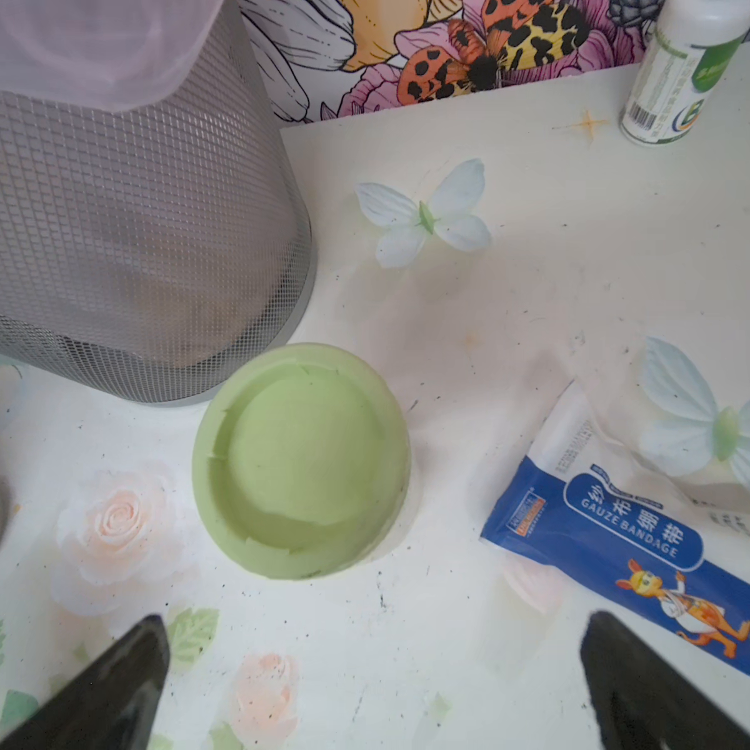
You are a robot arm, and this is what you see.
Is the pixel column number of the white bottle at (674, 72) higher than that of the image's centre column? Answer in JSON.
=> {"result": "yes"}
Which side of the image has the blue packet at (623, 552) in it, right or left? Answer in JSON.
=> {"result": "right"}
